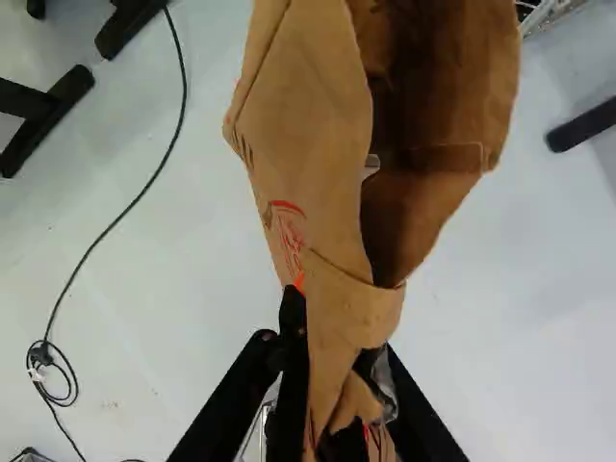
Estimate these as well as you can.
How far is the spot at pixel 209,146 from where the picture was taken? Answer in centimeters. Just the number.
78.8
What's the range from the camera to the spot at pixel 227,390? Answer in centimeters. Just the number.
9.8
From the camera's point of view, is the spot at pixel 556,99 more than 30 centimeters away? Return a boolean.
true
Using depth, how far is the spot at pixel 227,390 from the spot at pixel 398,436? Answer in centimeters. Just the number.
7.6
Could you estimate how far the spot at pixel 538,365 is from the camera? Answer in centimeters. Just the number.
75.3
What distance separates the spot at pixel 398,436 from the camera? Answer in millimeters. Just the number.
98
